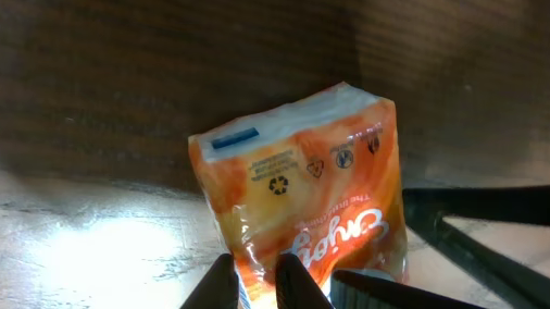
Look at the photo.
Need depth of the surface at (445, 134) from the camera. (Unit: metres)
0.142
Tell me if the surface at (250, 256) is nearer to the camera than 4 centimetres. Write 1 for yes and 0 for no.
0
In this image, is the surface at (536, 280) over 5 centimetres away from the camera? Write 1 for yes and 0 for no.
1
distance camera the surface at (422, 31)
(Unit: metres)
0.120
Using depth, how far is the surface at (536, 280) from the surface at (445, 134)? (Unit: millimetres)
57
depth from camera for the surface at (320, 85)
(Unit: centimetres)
11.3
